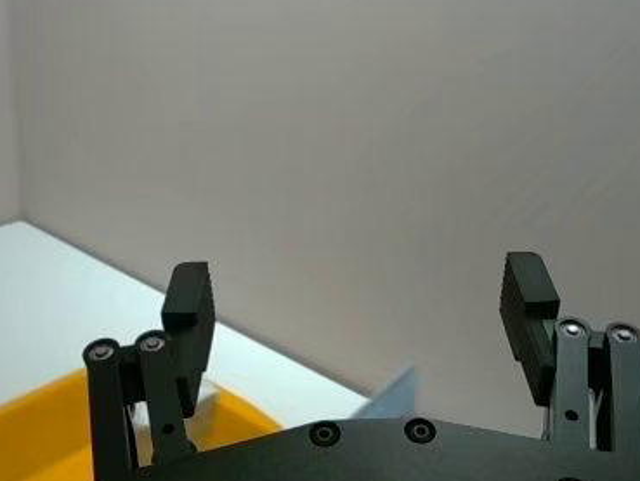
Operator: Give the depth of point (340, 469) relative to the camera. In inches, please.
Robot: 4.5 in.
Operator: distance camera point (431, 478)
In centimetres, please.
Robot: 11.3 cm.
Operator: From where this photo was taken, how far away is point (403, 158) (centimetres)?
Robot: 53.1 cm.
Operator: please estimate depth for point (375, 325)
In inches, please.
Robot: 23.4 in.
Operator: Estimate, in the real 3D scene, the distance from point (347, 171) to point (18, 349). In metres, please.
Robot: 0.370 m.
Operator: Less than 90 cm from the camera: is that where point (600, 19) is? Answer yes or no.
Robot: Yes.
